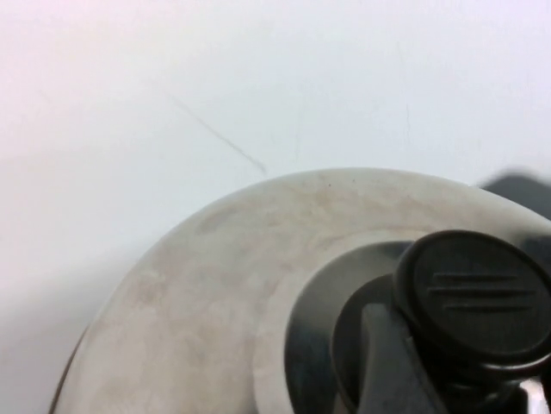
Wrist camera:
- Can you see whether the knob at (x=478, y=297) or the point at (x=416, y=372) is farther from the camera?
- the knob at (x=478, y=297)
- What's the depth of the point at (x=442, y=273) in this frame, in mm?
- 123 mm
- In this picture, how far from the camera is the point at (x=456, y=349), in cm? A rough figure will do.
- 11 cm
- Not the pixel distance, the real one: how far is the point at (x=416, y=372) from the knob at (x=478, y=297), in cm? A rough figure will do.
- 4 cm
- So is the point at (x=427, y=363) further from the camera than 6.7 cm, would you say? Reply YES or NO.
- YES
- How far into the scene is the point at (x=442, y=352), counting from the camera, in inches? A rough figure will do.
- 4 in
